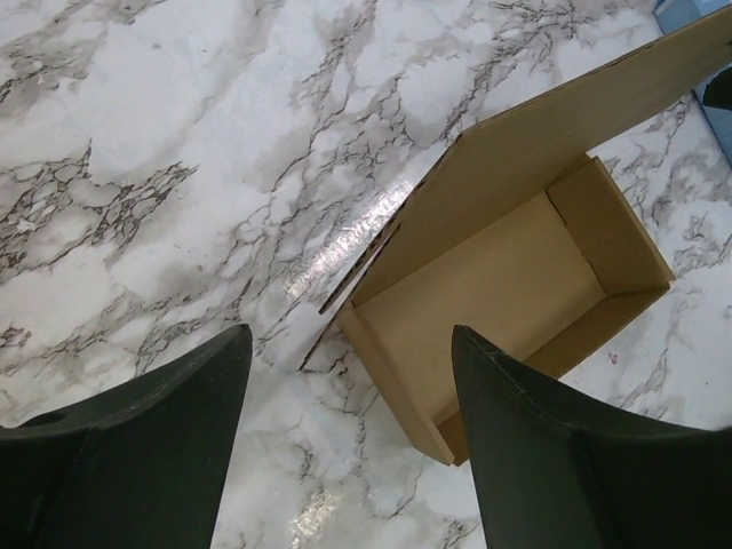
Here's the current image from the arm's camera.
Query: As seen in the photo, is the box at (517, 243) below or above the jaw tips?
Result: above
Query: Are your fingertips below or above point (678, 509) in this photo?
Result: above
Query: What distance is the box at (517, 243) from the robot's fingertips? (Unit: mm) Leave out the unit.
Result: 194
